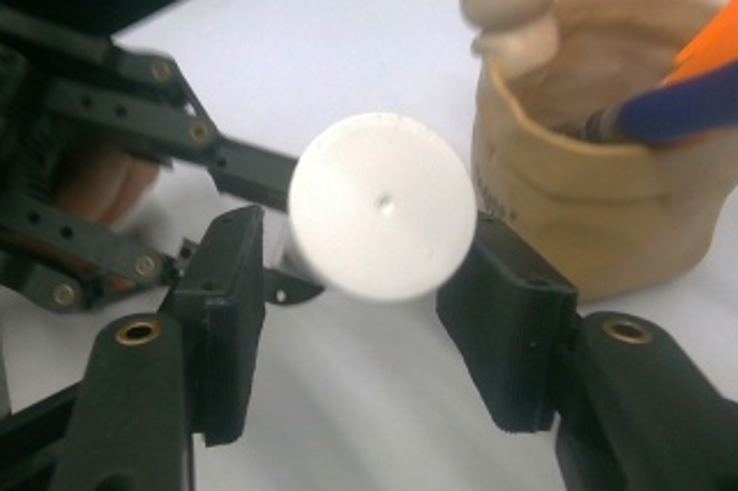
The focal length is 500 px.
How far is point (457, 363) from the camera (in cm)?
17.3
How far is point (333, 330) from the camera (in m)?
0.194
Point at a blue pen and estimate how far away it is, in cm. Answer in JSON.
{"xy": [736, 95], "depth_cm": 8.2}
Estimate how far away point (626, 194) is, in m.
0.126
